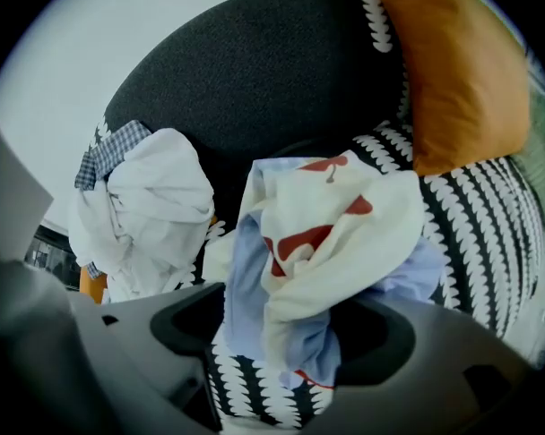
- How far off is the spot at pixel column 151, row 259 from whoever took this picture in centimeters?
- approximately 15.7cm
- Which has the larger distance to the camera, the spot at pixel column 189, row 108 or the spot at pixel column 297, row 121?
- the spot at pixel column 297, row 121
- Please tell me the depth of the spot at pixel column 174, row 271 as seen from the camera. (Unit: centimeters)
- approximately 18.8cm
